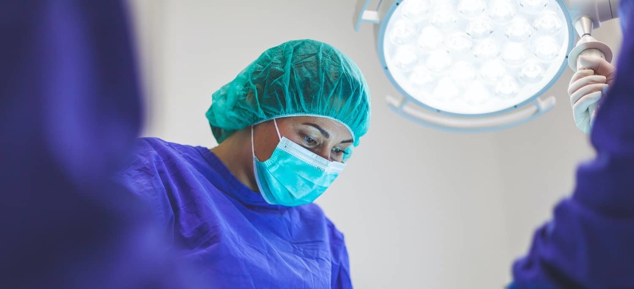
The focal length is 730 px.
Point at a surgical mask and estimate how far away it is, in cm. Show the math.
Position in the image: (293, 173)
Opposite edges: (253, 169), (335, 178)
Size in the image = √((335 − 253)² + (178 − 169)²) = 82 px
Real size ≈ 14.3 cm
Distance from the camera = focal length × real size ÷ size in the image = 730 × 14.3 ÷ 82 = 127.3 cm
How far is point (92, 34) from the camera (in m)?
0.67
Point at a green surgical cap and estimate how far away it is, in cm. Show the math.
Position in the image: (293, 90)
Opposite edges: (212, 100), (364, 81)
Size in the image = √((364 − 212)² + (100 − 81)²) = 153 px
Real size ≈ 26.7 cm
Distance from the camera = focal length × real size ÷ size in the image = 730 × 26.7 ÷ 153 = 127.4 cm
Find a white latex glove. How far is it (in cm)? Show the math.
Position in the image: (589, 89)
Opposite edges: (577, 127), (599, 58)
Size in the image = √((599 − 577)² + (127 − 58)²) = 72 px
Real size ≈ 10.2 cm
Distance from the camera = focal length × real size ÷ size in the image = 730 × 10.2 ÷ 72 = 103.4 cm
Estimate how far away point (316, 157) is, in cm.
125.6
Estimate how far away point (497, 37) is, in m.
1.09
